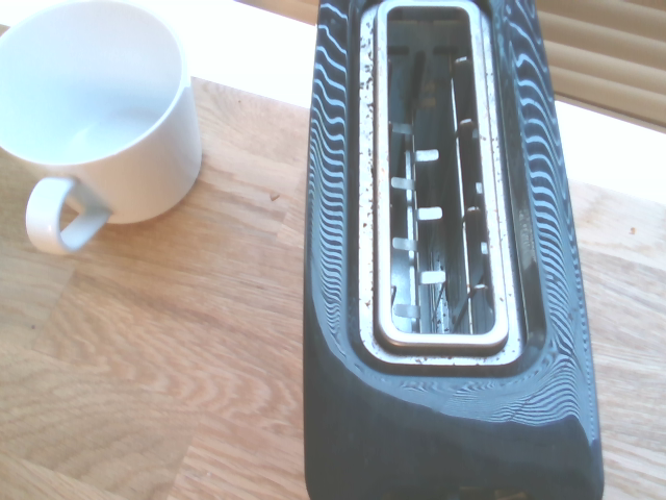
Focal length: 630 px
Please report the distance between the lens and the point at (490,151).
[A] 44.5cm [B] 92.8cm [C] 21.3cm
[C] 21.3cm
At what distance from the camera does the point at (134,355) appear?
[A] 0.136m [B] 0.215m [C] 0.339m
[C] 0.339m
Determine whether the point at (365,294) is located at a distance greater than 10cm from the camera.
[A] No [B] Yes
[B] Yes
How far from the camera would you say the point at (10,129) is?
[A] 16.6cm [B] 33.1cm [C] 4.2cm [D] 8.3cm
[B] 33.1cm
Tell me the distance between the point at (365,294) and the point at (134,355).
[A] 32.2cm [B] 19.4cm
[B] 19.4cm
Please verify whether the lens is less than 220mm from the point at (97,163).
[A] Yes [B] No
[B] No
